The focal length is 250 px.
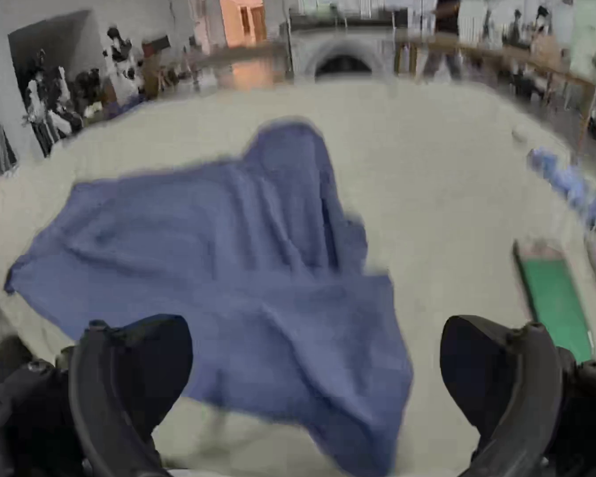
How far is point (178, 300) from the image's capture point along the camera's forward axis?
256mm

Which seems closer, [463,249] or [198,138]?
[463,249]

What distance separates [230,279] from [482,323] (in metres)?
0.239

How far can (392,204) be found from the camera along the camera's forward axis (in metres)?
0.322

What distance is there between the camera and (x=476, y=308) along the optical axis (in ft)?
0.680

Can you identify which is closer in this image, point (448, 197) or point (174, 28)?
point (448, 197)

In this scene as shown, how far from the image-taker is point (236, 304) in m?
0.245

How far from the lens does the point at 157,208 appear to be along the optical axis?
0.350m

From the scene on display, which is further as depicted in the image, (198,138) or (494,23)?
(494,23)

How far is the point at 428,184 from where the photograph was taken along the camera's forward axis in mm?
341

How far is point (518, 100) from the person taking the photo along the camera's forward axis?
7.380ft

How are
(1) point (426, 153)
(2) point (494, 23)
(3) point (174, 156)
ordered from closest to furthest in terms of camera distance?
(1) point (426, 153) → (3) point (174, 156) → (2) point (494, 23)

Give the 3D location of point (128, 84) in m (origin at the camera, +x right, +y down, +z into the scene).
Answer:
(-2.593, -2.133, 2.707)

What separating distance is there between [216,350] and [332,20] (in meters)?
1.467

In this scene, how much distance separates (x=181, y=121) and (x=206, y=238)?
2.036 ft

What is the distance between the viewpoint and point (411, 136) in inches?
17.78

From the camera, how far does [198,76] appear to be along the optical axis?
5.155 feet

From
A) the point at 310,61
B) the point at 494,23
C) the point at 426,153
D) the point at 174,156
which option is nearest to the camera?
the point at 426,153

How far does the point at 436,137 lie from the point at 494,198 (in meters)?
0.204

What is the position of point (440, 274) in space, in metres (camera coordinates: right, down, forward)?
(0.152, 0.043, 0.242)

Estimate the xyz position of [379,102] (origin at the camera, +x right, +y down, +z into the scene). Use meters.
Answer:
(0.229, -0.380, 0.612)

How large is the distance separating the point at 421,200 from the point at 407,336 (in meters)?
0.195

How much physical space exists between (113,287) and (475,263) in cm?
44.0
